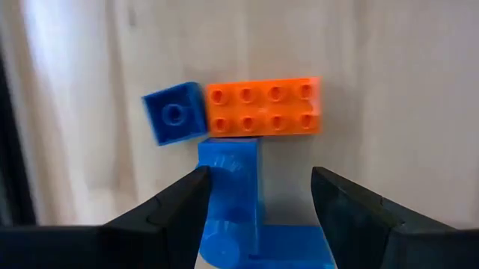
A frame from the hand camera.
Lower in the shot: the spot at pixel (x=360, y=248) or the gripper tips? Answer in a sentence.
In the shot, the spot at pixel (x=360, y=248) appears lower than the gripper tips.
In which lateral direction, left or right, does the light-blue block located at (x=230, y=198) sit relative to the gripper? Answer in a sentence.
In this image, the light-blue block located at (x=230, y=198) sits on the gripper's left.
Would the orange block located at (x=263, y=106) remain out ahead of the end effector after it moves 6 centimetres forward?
no
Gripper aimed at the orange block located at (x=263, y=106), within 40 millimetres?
yes
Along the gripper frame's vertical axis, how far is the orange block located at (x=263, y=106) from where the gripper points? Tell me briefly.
You'd move 2.7 centimetres up.
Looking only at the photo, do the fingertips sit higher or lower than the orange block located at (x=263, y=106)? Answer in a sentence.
In the photo, the fingertips appear lower than the orange block located at (x=263, y=106).
